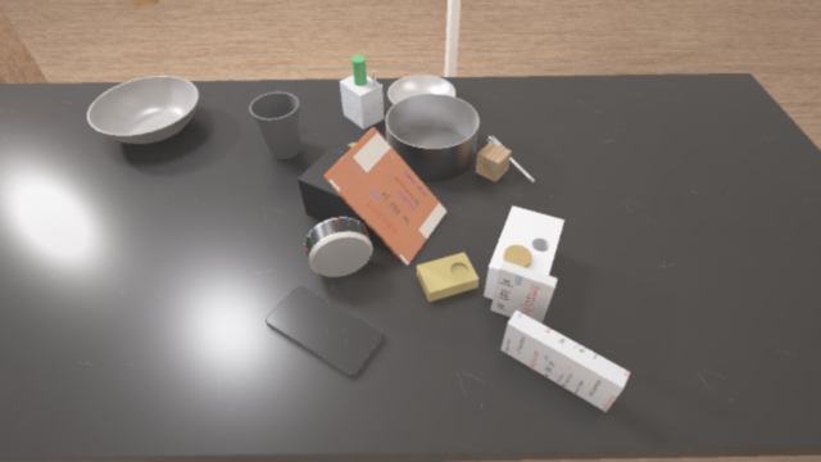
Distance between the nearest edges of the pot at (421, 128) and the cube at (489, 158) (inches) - 0.5 inches
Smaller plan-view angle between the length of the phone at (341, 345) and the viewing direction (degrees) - 57 deg
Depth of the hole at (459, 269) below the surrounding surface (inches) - 0.3 inches
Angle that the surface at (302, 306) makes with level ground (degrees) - 0 deg
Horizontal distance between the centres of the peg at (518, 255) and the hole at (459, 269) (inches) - 2.8 inches
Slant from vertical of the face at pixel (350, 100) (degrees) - 0 deg
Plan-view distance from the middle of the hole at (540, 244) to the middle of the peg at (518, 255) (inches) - 1.6 inches
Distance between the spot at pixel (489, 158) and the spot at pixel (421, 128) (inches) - 6.7 inches
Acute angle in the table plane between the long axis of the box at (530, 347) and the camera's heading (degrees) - 54 deg
